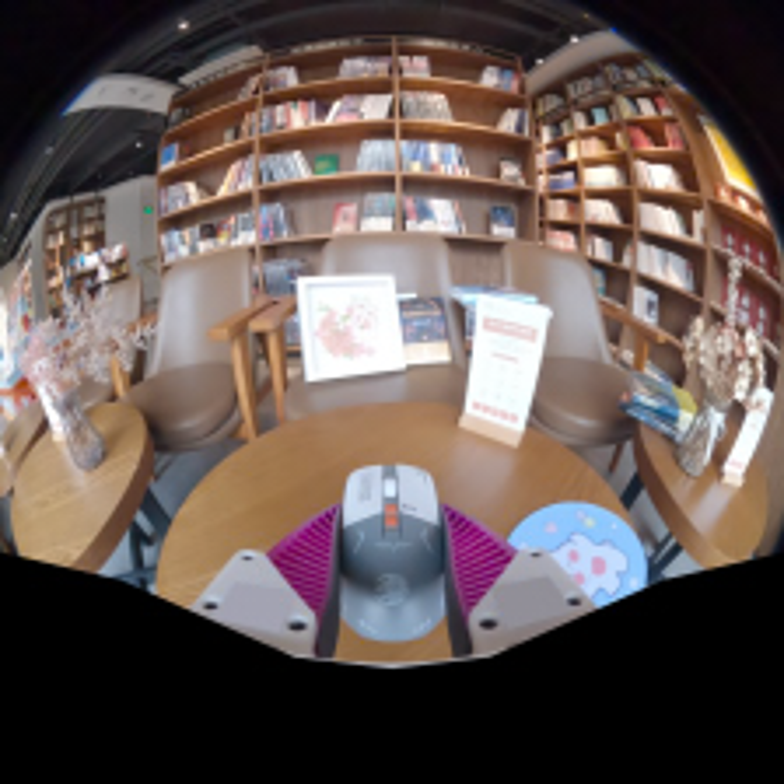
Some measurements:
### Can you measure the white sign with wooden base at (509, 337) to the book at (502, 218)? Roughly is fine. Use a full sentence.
The book at (502, 218) lies at a distance from the white sign with wooden base at (509, 337) of about 172 cm.

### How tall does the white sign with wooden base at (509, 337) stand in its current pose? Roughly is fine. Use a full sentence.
In this pose, the height of the white sign with wooden base at (509, 337) is 20 cm.

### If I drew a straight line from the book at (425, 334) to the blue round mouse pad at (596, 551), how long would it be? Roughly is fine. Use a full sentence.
The 3D distance between the book at (425, 334) and the blue round mouse pad at (596, 551) comes to 76 cm.

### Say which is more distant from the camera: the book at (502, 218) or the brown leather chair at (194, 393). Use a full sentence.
Of the book at (502, 218) and the brown leather chair at (194, 393), the one farther from the camera is the book.

